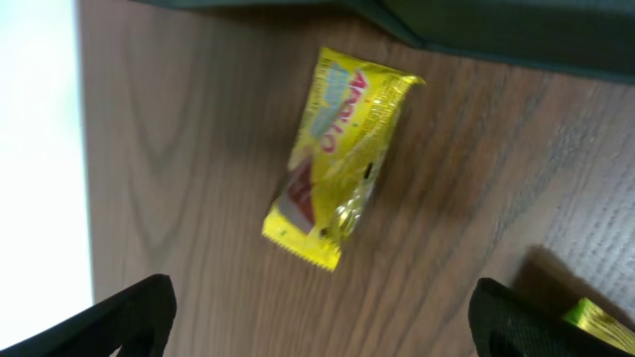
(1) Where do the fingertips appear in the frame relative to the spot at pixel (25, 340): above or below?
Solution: above
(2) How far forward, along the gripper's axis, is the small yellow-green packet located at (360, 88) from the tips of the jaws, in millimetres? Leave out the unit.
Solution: 77
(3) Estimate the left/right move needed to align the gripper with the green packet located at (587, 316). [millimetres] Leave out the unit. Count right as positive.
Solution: 101
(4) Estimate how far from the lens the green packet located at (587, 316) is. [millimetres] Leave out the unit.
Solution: 120
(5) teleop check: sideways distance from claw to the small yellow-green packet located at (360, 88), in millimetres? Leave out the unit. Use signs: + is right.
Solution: 19
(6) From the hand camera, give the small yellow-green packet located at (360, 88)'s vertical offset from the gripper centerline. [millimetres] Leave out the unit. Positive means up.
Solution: 45
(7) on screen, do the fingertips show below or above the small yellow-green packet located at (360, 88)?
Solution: below
